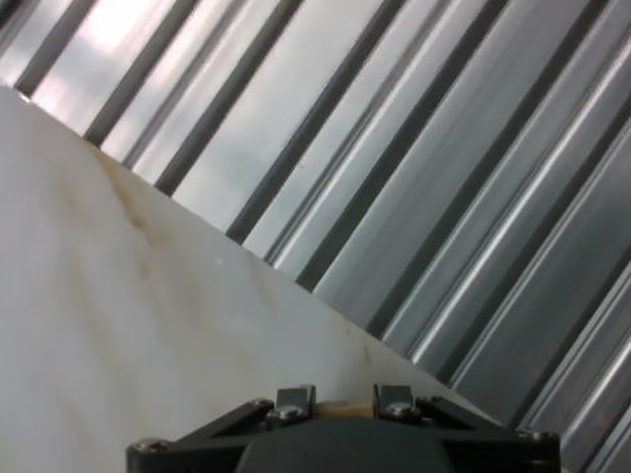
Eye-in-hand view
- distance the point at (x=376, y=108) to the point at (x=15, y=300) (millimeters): 190
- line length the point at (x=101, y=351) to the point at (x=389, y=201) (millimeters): 151
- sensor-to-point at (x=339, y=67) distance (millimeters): 277
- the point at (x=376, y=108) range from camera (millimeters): 277
